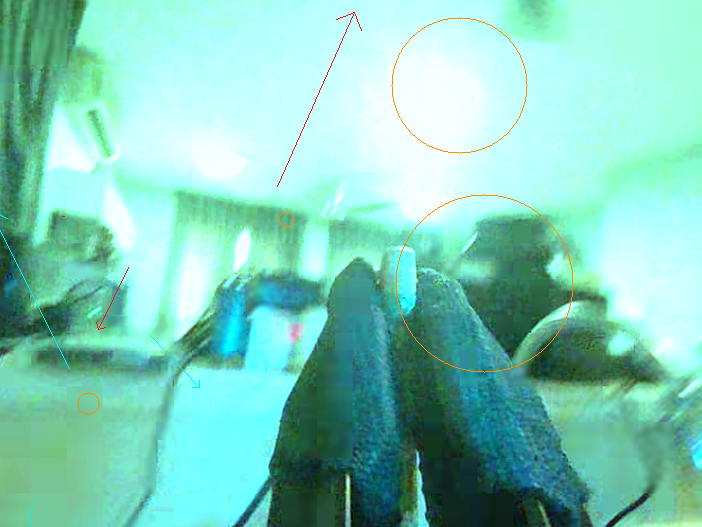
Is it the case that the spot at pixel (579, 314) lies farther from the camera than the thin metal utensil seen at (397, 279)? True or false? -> true
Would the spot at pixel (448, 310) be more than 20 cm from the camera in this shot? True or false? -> false
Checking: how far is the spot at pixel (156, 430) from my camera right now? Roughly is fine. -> 41 cm
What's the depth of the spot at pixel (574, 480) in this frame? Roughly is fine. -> 6 cm
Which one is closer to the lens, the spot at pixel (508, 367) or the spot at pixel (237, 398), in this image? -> the spot at pixel (508, 367)
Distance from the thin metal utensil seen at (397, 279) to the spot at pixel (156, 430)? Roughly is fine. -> 41 cm
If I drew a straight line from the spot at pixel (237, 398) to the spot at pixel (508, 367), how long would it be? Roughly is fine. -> 41 cm
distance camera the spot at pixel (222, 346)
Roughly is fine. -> 50 cm
